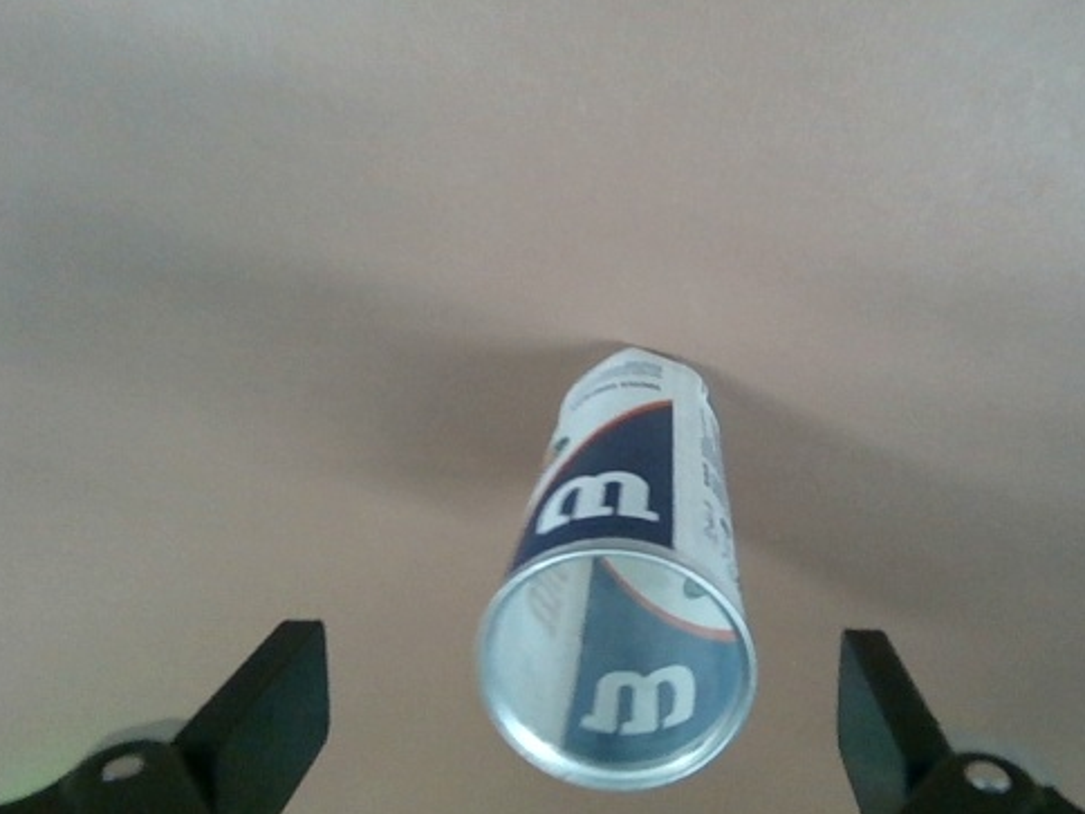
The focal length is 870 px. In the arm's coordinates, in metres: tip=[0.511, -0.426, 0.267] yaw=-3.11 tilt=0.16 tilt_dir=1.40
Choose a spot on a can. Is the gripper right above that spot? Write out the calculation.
Can: at (604, 673)
Spot straight below the gripper: (619, 445)
Error right in the picture ≈ -0.003 m
Error up in the picture ≈ -0.055 m
Picture right, in the arm's axes = (cos(yaw), sin(yaw)) = (cos(-3.11), sin(-3.11)) = (-1.000, -0.032)
Picture up, in the arm's axes = (-sin(yaw), cos(yaw)) = (0.032, -1.000)
Move = error right × picture right + error up × picture up = -0.003 × (-1.000, -0.032) + (-0.055) × (0.032, -1.000) = (0.001, 0.055) m
Target = tip + move = (0.511, -0.426) + (0.001, 0.055) = (0.512, -0.371) m
Length of the move = √(0.001² + 0.055²) = 0.055 m
Lined up (within 0.02 m)? 0.055 ≥ 0.02, so no
